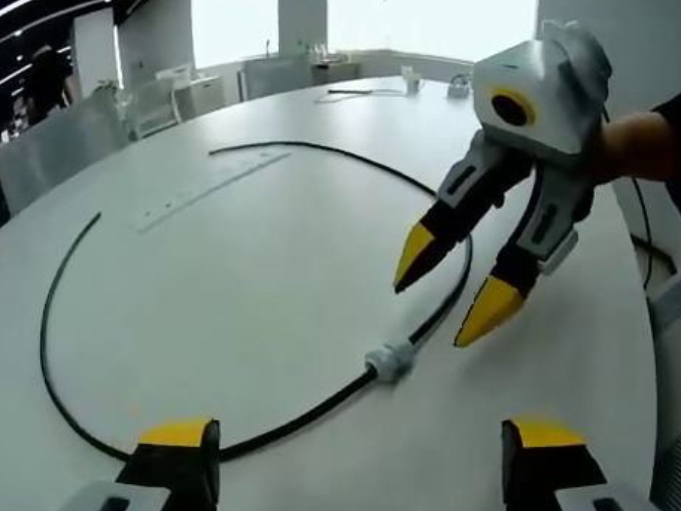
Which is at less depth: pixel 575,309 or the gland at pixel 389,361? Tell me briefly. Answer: The gland at pixel 389,361 is nearer the lens.
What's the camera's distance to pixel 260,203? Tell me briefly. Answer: About 15.2 in from the camera.
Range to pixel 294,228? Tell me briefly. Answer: Pixel 294,228 sits about 13.3 in away.
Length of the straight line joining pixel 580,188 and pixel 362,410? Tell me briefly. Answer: 7.5 in or so.
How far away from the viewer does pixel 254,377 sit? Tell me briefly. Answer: Roughly 7.7 in from the viewpoint.
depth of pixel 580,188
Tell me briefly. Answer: That's 5.7 in.
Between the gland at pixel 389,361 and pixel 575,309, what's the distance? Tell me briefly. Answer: 7.7 in
